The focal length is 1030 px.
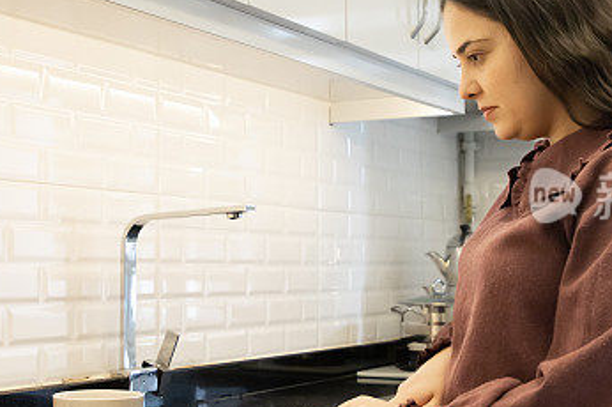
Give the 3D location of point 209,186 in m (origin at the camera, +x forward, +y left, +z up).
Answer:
(2.30, 0.22, 0.04)

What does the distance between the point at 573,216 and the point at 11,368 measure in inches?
38.1

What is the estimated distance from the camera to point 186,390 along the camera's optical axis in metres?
2.14

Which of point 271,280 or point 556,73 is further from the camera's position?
point 271,280

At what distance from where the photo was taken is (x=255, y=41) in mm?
1854

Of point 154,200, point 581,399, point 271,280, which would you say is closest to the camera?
point 581,399

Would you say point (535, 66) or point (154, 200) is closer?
point (535, 66)

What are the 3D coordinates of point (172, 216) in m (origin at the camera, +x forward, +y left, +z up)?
(1.91, 0.25, -0.02)

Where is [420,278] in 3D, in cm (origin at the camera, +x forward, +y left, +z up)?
(335, -36, -24)

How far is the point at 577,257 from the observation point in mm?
1324

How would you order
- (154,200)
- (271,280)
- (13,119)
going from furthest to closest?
(271,280), (154,200), (13,119)

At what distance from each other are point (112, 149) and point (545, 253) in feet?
3.09

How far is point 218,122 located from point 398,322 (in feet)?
3.68

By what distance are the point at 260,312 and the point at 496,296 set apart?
1.12 metres

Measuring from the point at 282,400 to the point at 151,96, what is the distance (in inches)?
29.0

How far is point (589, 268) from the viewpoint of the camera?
1287 mm

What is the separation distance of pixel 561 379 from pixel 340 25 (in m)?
1.00

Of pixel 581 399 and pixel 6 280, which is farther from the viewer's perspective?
pixel 6 280

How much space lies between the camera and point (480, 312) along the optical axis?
4.68 ft

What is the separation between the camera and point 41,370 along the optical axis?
1809 millimetres

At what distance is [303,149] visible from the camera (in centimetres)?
267

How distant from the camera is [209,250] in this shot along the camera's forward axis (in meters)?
2.28

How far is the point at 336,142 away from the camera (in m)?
2.84
